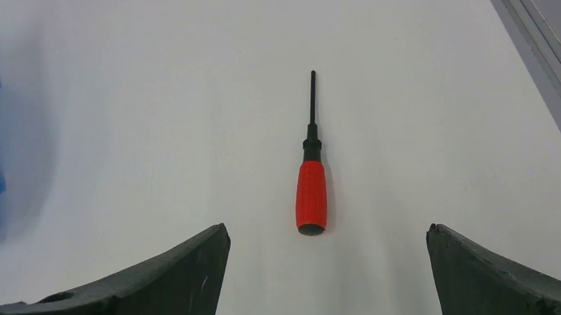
Query: hmm, the screwdriver at (312, 170)... left of my hand or right? Reply in plain English.
Result: Easy: left.
Query: If we only count the gripper's forward direction, how far is the screwdriver at (312, 170) from the fingertips? Reply in plain English.
Result: About 10.0 centimeters along the axis.
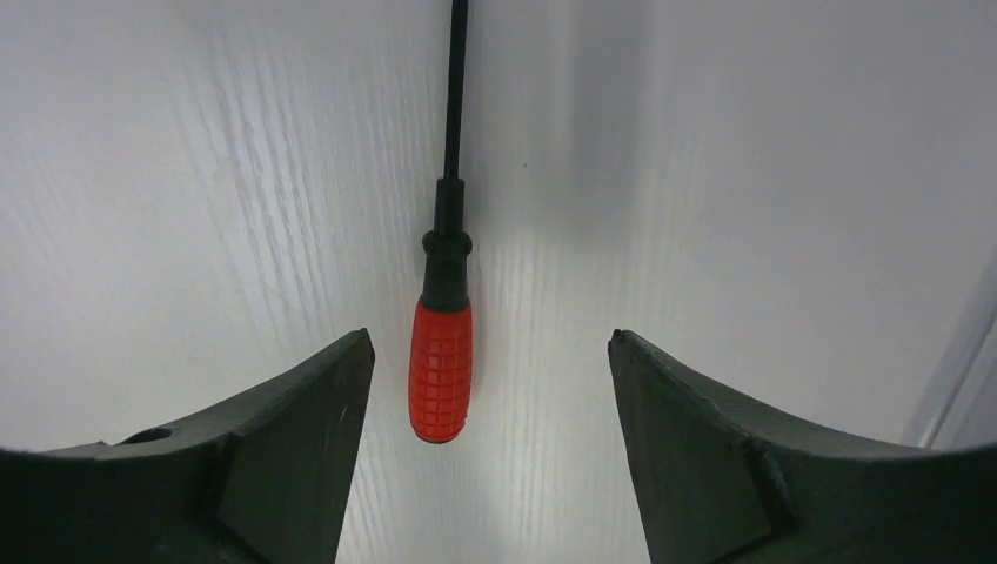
Query: hmm, the screwdriver at (447, 247)... left of my hand or right? Reply in plain English.
Result: Easy: left.
Query: If we only count the gripper's forward direction, how far is the screwdriver at (447, 247) from the fingertips? Reply in plain English.
Result: About 3.6 centimeters along the axis.
